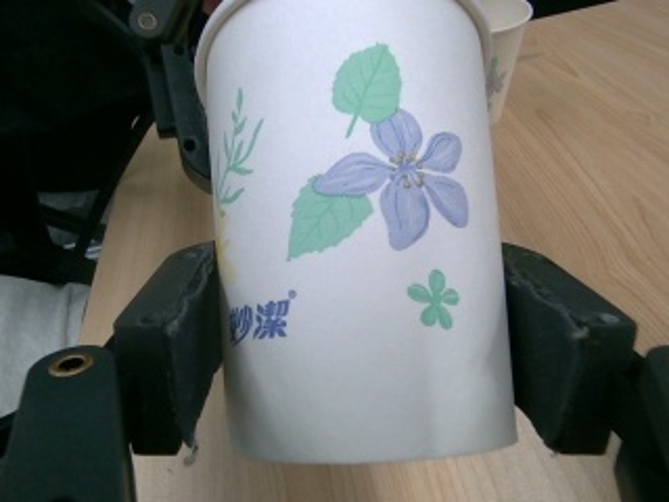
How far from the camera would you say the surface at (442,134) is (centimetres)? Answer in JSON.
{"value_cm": 7.9}
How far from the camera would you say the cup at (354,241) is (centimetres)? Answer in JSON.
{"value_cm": 7.4}
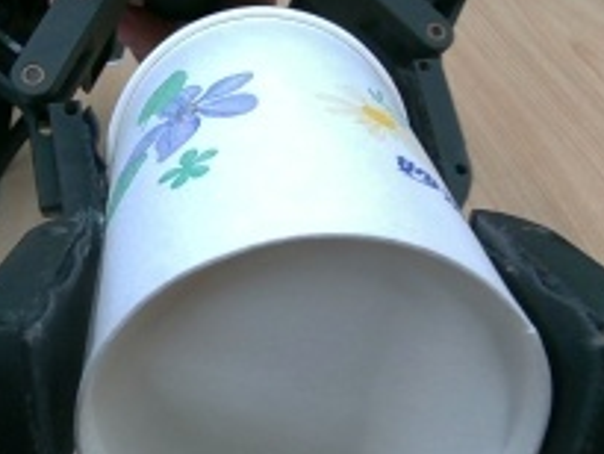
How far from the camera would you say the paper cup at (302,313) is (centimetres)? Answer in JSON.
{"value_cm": 6.8}
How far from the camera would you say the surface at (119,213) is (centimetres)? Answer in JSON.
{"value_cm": 8.3}
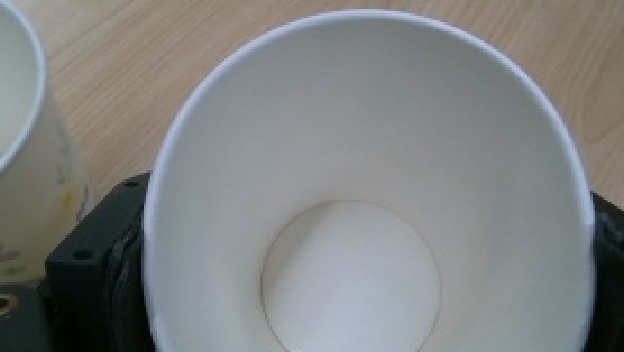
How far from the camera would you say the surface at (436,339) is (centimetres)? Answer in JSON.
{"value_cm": 11.0}
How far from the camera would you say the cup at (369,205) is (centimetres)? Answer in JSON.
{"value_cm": 13.5}
